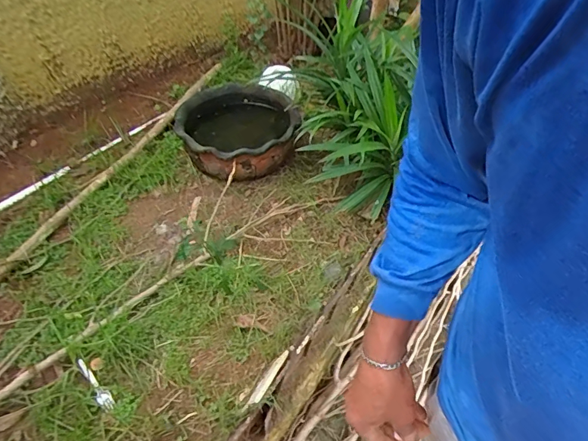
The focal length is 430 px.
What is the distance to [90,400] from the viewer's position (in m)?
0.95

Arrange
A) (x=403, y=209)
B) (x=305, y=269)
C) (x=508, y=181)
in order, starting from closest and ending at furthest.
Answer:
1. (x=508, y=181)
2. (x=403, y=209)
3. (x=305, y=269)

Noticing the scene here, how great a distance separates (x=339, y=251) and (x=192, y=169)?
65.8cm

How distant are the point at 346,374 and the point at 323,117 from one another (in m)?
0.77

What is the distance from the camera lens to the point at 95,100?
6.514ft

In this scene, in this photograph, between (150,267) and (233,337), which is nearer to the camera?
(233,337)

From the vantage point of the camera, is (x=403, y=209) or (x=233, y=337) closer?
(x=403, y=209)

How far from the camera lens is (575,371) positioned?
226 millimetres

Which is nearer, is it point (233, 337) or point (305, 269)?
point (233, 337)

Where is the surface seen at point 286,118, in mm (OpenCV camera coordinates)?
(-28, -406, 1712)

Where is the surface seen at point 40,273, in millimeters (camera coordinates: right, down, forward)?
(-706, 147, 1240)

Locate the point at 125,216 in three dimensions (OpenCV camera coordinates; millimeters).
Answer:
(-546, -13, 1429)

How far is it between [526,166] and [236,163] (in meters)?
1.23

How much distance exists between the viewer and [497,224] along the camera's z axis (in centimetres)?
27.1

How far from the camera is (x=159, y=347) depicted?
105.0cm

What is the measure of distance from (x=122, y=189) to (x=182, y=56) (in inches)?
46.10

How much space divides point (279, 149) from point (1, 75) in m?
1.14

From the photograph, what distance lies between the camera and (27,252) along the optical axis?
1293 millimetres

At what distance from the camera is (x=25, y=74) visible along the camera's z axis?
178.5cm

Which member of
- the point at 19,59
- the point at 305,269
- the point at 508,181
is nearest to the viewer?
the point at 508,181

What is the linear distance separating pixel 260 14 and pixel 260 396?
72.62 inches

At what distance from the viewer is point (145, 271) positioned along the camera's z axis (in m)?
1.22

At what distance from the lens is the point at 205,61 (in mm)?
2398
